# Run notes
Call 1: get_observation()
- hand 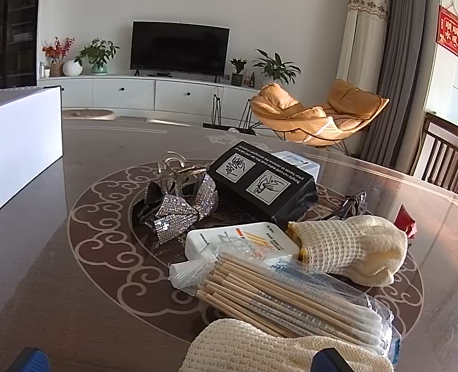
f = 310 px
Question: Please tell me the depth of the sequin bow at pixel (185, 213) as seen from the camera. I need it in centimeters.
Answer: Approximately 25.6 cm.

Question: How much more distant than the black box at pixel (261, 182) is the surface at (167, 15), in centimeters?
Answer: Approximately 236.6 cm.

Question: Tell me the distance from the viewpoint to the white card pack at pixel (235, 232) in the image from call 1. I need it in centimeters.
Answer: Approximately 24.7 cm.

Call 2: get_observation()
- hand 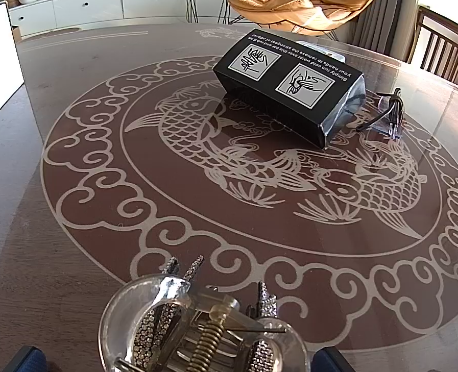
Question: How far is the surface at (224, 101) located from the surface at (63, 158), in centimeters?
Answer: Approximately 13.7 cm.

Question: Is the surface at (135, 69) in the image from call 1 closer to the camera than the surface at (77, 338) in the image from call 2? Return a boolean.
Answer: False

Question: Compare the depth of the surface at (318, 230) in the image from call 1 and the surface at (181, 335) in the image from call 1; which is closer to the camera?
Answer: The surface at (181, 335) in the image from call 1.

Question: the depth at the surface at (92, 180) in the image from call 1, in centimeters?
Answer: Approximately 33.3 cm.

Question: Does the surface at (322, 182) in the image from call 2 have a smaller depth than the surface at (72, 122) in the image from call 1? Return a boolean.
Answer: True

